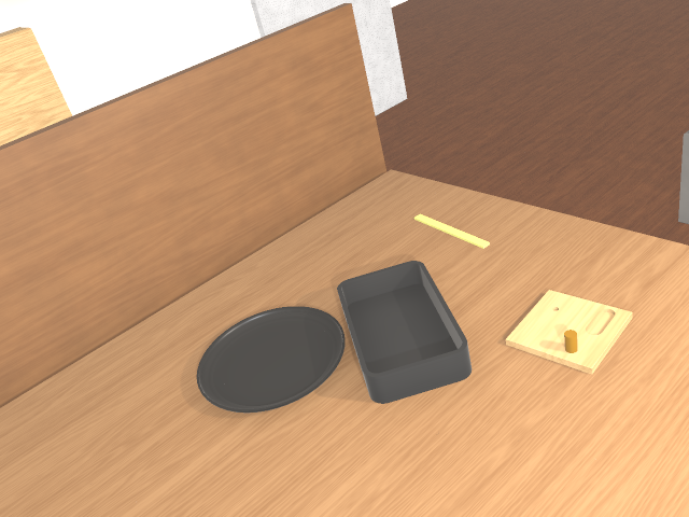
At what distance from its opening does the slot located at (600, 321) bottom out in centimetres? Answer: 0.5
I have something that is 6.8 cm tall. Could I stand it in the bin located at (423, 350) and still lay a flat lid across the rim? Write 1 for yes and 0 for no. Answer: 0
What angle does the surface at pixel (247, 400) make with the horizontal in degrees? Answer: 1
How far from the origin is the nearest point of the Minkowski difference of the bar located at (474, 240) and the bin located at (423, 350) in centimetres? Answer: 10.4
